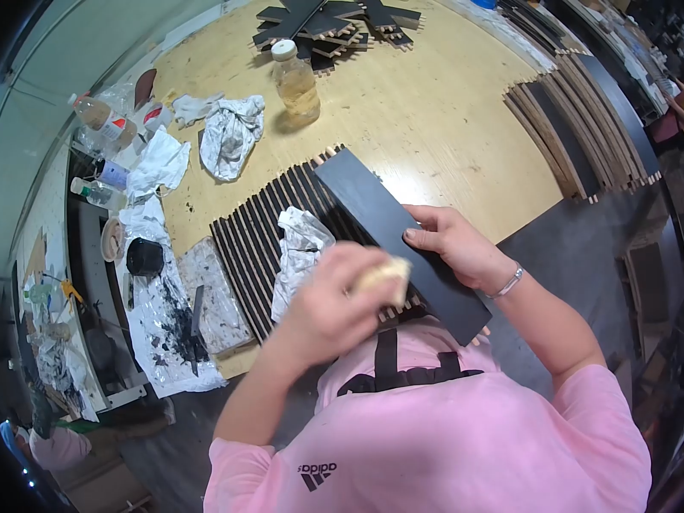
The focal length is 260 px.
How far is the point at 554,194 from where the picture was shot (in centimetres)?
43.8

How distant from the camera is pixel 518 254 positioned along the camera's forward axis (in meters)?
1.256

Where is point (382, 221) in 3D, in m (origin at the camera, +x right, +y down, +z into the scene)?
(0.047, -0.041, 0.303)

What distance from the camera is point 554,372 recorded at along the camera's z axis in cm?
23.1

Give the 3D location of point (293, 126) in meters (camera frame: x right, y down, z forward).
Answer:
(-0.109, -0.280, 0.515)

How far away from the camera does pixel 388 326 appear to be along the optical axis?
420 millimetres

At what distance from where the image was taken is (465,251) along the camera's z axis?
0.801 feet

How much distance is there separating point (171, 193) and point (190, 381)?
45.4 cm

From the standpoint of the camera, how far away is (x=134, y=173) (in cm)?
51.8

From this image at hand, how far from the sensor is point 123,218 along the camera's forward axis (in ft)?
1.764

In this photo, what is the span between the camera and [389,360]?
344 mm

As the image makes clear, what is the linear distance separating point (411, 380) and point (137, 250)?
628 mm

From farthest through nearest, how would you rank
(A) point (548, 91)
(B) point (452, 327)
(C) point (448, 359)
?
(A) point (548, 91) > (C) point (448, 359) > (B) point (452, 327)

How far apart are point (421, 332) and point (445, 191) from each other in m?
0.267

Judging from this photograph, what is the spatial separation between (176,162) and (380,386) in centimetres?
65.2

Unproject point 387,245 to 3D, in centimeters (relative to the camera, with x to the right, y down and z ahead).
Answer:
(5.2, -1.2, 29.8)

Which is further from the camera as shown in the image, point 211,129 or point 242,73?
point 242,73

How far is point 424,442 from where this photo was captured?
180 mm

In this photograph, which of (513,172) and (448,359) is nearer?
(448,359)

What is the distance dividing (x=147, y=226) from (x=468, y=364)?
75.4 centimetres

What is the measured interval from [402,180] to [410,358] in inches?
12.61

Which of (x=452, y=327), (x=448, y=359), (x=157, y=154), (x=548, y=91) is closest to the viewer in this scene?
(x=452, y=327)

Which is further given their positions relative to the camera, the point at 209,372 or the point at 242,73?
the point at 242,73
